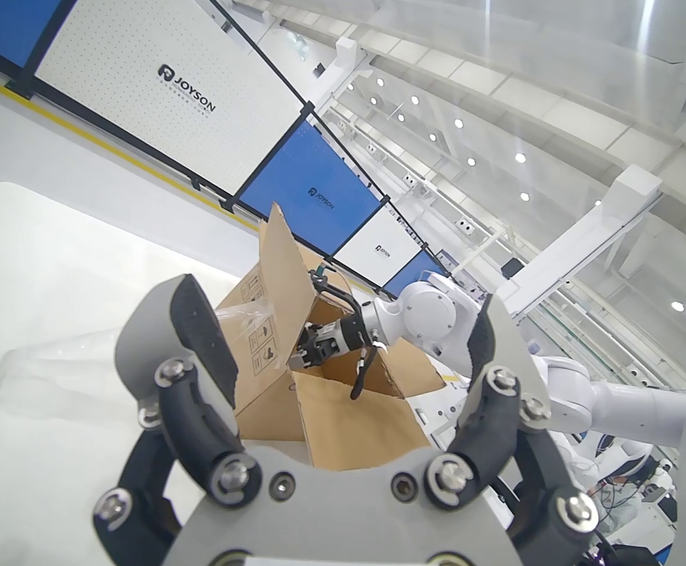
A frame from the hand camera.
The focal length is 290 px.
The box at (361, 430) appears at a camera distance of 1.2 ft.
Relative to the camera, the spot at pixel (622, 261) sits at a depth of 24.2 ft.
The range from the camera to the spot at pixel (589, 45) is 16.9 ft.
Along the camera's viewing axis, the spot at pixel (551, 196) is 23.8 ft out.
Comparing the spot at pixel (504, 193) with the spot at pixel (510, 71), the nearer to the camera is the spot at pixel (510, 71).
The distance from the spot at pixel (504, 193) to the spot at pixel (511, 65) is 10.2 ft.
